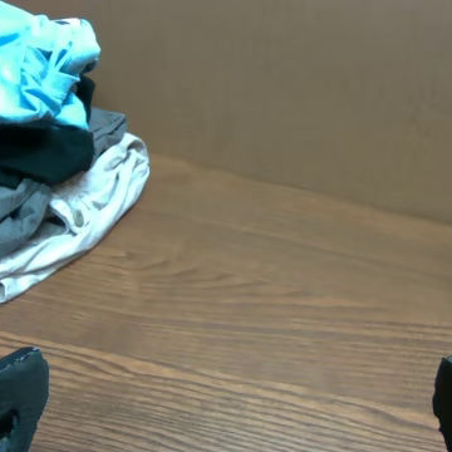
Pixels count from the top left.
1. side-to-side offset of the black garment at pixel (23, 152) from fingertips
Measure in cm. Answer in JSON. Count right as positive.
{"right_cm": -17.5}
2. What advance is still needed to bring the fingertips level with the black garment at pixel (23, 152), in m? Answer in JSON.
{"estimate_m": 0.244}
